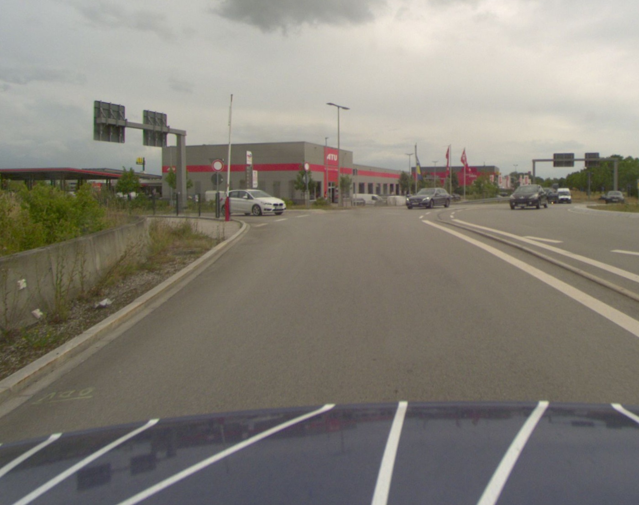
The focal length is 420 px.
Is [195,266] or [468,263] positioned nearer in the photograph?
[468,263]

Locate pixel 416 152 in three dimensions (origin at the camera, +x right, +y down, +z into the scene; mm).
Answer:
(11117, -11243, 45220)

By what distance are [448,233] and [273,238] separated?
547 cm

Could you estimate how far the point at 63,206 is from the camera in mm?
7918

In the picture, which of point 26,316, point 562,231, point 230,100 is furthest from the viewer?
point 230,100

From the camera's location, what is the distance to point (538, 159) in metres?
56.9

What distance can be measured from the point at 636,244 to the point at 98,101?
3650 centimetres

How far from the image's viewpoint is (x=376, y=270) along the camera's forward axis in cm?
797

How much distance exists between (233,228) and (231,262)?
8.09m

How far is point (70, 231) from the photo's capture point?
302 inches

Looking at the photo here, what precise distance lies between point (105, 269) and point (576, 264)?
812cm

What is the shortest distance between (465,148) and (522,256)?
44.0 meters

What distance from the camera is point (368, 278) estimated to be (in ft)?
23.6

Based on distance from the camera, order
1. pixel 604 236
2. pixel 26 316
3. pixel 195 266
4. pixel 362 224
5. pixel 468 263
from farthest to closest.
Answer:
pixel 362 224, pixel 604 236, pixel 195 266, pixel 468 263, pixel 26 316

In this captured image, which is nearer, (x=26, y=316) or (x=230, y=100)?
(x=26, y=316)

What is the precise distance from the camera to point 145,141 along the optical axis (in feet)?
124

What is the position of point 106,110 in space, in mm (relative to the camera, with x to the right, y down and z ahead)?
(-15858, -11073, 34702)

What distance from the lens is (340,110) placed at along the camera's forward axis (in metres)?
31.6

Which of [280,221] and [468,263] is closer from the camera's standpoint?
[468,263]

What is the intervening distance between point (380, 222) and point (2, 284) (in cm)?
1380

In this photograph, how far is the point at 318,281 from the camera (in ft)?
24.0

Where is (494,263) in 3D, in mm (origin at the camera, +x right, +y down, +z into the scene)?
(3526, 256, 7925)

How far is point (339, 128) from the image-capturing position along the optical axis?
31.7 m
